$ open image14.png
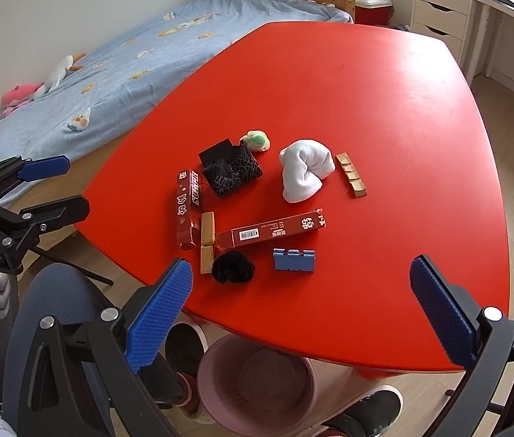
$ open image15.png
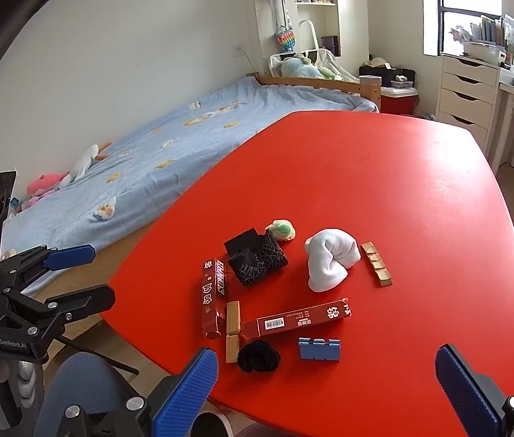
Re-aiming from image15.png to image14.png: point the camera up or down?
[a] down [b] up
a
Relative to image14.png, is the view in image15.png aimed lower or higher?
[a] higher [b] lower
a
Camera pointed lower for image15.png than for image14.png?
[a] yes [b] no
b
